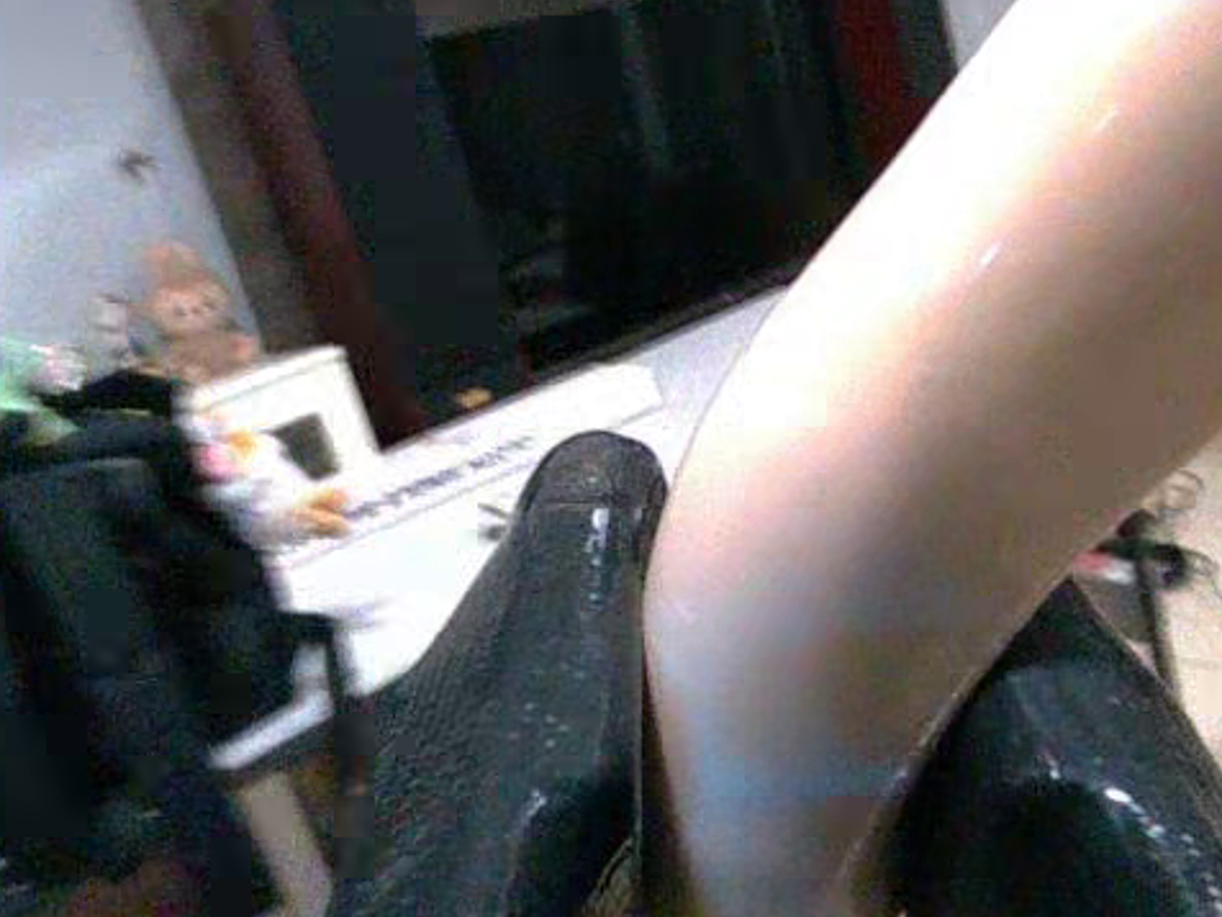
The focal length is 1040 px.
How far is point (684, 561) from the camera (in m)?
0.065
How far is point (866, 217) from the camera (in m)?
0.064
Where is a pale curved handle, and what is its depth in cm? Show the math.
Pixel: (997, 360)
Endpoints: (866, 204), (1196, 453)
Span in pixels = sqrt((1196 - 866)^2 + (453 - 204)^2) = 413 px
Real span: about 2.4 cm
Depth = focal length * real span / span in pixels = 1040 * 2.4 / 413 = 6.0 cm
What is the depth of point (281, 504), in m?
0.772
